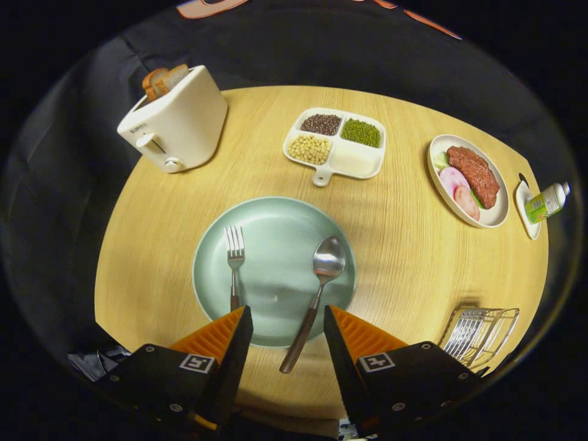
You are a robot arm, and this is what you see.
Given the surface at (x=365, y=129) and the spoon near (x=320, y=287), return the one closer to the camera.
The spoon near (x=320, y=287)
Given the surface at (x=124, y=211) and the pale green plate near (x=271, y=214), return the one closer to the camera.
The pale green plate near (x=271, y=214)
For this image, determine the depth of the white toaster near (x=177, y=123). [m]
0.226 m
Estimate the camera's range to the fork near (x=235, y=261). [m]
0.259 m
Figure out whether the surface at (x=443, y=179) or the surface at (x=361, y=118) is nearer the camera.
The surface at (x=443, y=179)
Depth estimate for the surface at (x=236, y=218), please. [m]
0.274 m
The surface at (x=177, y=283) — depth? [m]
0.267 m
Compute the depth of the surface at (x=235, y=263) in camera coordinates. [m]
0.258 m
